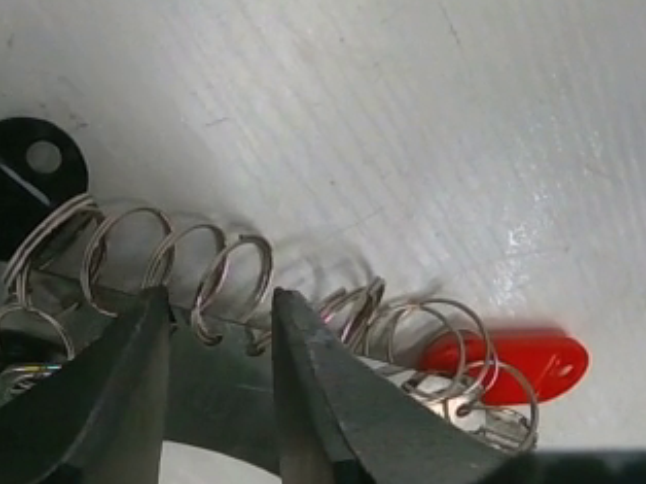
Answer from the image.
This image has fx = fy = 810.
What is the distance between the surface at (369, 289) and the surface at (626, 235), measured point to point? 67 millimetres
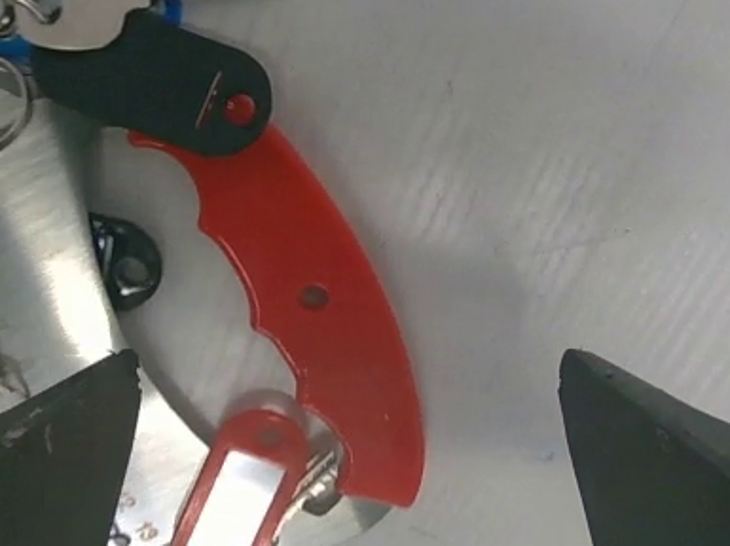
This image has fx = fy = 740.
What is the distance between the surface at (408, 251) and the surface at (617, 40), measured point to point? 61 millimetres
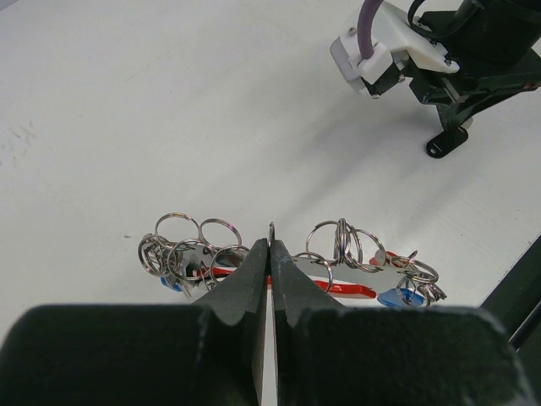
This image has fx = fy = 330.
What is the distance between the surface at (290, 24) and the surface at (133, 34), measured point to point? 210 millimetres
